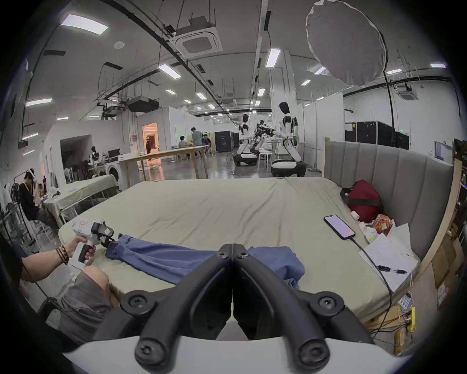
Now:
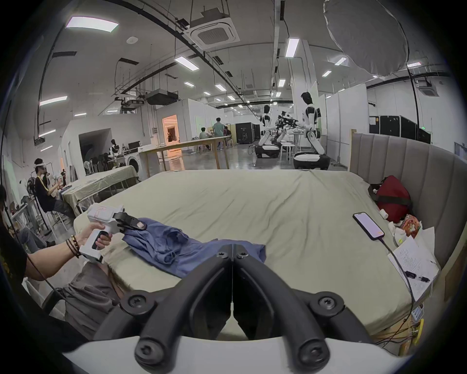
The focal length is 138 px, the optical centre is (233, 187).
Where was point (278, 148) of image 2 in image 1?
[256, 156]
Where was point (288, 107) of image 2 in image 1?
[266, 116]
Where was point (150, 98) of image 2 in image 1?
[132, 104]
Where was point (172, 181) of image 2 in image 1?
[153, 191]
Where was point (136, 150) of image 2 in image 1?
[116, 159]
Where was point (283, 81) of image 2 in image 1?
[263, 90]
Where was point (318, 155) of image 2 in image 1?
[295, 163]
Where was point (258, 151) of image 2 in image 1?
[237, 159]
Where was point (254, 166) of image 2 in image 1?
[232, 174]
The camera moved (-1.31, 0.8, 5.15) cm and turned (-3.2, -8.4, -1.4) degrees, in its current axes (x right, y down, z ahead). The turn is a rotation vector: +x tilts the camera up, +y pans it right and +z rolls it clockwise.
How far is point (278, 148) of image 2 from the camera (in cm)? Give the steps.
Same point in image 1: (256, 156)
Lens distortion: small
Without the rotation = (256, 156) rotated by (3.2, 8.4, 1.4) degrees = (279, 147)
Disparity in x = 279 - 278 = 1 px, too small to triangulate
Estimated depth ~ 367.8 cm
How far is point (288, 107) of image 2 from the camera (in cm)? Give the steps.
Same point in image 1: (266, 116)
Lens distortion: too large to triangulate
Estimated depth ~ 687.8 cm
